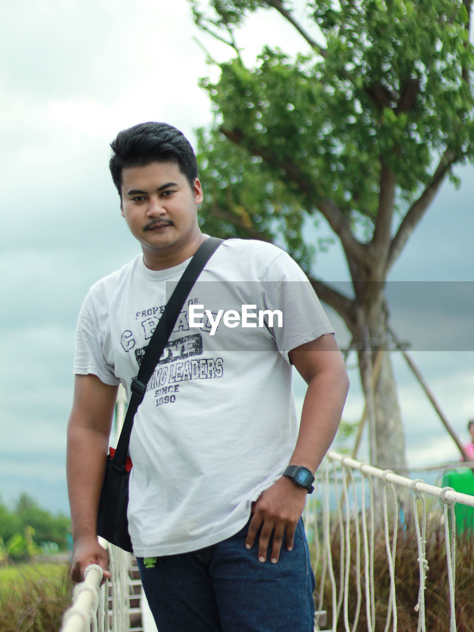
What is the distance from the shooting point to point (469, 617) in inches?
133

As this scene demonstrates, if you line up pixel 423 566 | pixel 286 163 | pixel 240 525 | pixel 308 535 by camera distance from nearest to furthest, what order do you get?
pixel 240 525
pixel 423 566
pixel 308 535
pixel 286 163

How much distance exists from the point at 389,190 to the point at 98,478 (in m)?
8.58

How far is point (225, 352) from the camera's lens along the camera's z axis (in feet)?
5.39

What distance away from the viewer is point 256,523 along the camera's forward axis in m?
1.50

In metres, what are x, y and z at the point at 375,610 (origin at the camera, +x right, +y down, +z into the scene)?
(0.76, 1.61, 3.72)

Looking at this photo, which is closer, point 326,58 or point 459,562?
point 459,562

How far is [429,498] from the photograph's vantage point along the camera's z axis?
18.2 ft

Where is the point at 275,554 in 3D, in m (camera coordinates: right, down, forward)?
(0.09, 0.53, 1.52)

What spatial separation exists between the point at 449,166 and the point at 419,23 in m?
1.91

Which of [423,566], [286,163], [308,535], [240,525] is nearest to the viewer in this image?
[240,525]

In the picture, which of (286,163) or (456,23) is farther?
(286,163)

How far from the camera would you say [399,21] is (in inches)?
286

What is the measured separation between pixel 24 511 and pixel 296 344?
17381mm

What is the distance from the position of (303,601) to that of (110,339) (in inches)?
32.3

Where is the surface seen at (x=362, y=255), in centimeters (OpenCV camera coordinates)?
(183, -89, 990)

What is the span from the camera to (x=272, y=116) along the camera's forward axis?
28.6ft

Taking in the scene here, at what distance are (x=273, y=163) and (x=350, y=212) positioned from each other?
2306mm

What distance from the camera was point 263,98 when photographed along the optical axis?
8.65m

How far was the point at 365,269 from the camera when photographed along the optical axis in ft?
32.9

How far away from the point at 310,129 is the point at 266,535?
7758 mm

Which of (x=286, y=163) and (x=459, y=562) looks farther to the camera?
(x=286, y=163)

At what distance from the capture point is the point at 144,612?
3.97m
